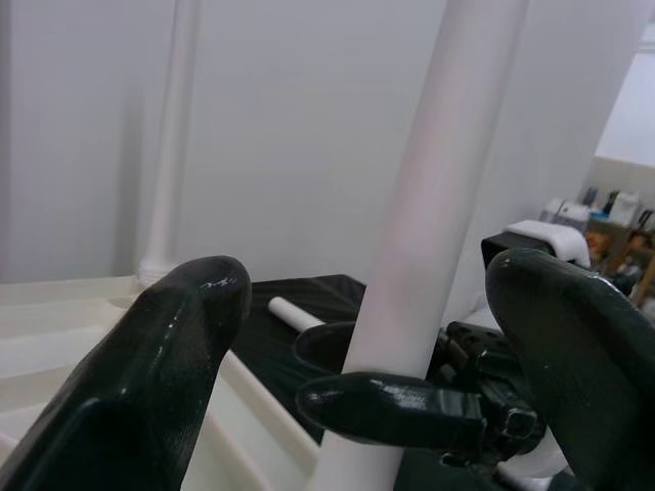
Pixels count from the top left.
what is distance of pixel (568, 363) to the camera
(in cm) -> about 7.4 centimetres
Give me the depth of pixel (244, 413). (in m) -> about 0.339 metres
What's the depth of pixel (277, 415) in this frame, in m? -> about 0.338 metres
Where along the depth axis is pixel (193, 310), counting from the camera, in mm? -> about 71 millimetres
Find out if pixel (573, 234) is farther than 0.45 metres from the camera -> nope
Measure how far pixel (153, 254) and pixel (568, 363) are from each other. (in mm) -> about 466 millimetres
